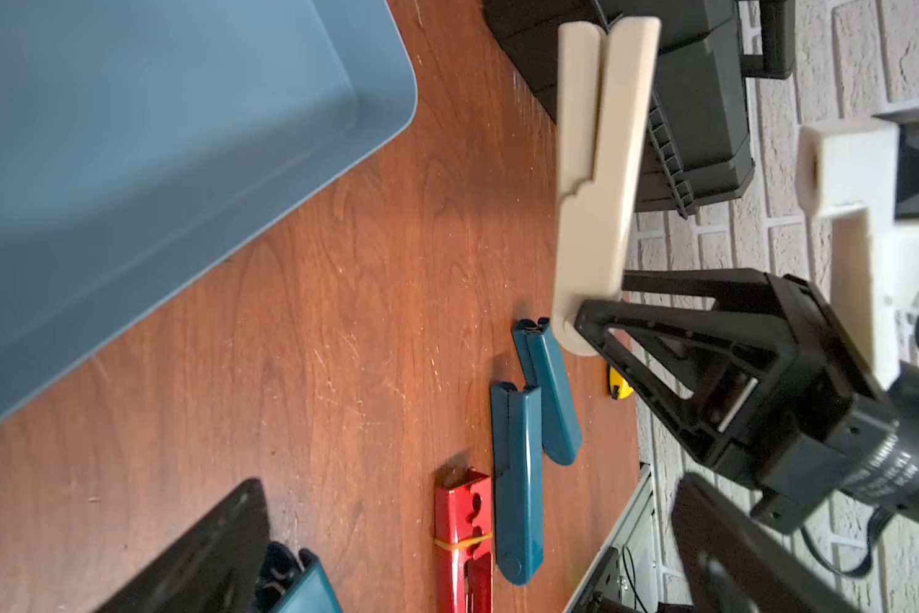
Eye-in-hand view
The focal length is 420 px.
**Question:** Does a 0.05 meters forward stroke of the gripper leave the fingertips short of the shallow light blue plastic tray @ (x=152, y=64)? Return a boolean.
**Answer:** True

**Question:** If the robot's other arm moved the shallow light blue plastic tray @ (x=152, y=64) into line with this gripper, toward which side of the image would it move it?
**Answer:** right

